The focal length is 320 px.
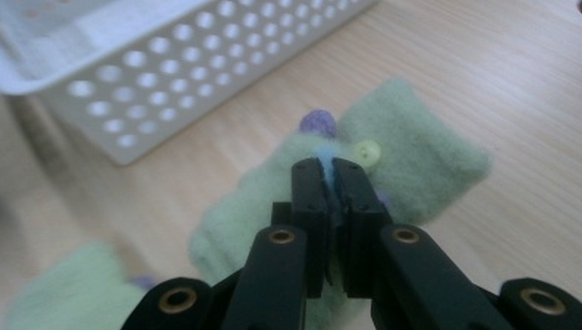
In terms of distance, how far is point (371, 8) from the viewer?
28.7 centimetres

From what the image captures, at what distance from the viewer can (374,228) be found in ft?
0.242

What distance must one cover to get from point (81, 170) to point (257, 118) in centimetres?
12.5

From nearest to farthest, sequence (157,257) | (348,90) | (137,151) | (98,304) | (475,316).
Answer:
(475,316) → (98,304) → (157,257) → (137,151) → (348,90)

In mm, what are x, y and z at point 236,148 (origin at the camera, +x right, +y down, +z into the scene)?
(-37, -11, 217)

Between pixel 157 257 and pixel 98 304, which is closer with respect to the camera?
pixel 98 304

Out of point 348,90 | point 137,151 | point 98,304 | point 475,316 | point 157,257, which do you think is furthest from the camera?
point 348,90

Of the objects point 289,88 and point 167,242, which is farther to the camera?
point 289,88

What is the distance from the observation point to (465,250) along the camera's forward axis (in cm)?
17.2

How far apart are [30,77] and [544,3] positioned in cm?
38.3

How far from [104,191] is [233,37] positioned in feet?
0.426

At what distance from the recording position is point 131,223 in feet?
0.640

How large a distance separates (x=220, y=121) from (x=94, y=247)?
0.111 meters

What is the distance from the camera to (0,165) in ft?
0.736

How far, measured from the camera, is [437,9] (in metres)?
0.279

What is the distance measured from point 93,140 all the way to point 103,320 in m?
0.097

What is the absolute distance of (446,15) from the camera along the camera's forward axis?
0.273m

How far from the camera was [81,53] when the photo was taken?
28.1cm

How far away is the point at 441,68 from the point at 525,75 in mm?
60

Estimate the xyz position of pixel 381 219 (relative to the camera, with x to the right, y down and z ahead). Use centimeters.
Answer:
(2.1, 1.3, 7.4)

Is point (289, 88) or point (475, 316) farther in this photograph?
point (289, 88)

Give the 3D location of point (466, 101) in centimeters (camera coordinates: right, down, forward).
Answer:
(12.5, -4.5, 22.4)

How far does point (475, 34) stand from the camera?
0.259 m
